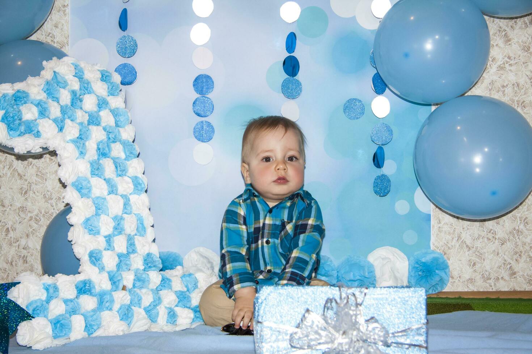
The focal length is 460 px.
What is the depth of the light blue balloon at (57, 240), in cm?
194.4
